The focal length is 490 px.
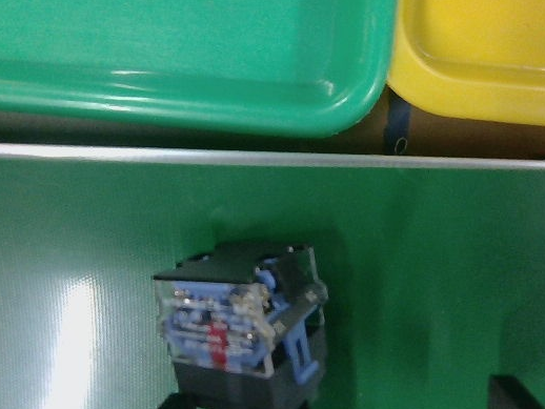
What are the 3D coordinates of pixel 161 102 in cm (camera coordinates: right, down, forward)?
(-4.0, -3.7, 17.9)

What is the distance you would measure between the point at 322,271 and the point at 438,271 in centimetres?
3.5

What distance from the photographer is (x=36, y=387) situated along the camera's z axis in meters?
0.16

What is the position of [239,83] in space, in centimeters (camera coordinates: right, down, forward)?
(-1.3, -4.9, 19.7)

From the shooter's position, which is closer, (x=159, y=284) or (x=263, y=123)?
(x=159, y=284)

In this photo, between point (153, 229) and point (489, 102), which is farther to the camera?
point (489, 102)

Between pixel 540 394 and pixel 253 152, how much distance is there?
11.9 cm

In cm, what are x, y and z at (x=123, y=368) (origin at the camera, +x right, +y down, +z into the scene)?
(-4.6, 5.1, 15.5)

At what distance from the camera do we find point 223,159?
14.4cm

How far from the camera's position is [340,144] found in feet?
0.68

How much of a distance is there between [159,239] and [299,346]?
5.3cm

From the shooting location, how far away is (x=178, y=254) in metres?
0.15

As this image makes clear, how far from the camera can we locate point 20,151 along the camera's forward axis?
14.6cm

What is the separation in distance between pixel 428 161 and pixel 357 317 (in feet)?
0.17

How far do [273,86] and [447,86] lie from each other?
6.7cm

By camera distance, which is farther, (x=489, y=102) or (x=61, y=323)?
(x=489, y=102)

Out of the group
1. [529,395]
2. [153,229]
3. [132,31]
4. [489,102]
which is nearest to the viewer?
[529,395]

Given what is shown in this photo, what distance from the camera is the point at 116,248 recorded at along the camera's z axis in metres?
0.15

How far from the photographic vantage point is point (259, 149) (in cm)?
20.3

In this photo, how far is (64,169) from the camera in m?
0.15

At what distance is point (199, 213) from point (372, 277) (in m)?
0.06

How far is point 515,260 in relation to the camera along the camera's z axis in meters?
0.14

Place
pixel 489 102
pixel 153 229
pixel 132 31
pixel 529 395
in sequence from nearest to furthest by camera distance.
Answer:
pixel 529 395 → pixel 153 229 → pixel 489 102 → pixel 132 31
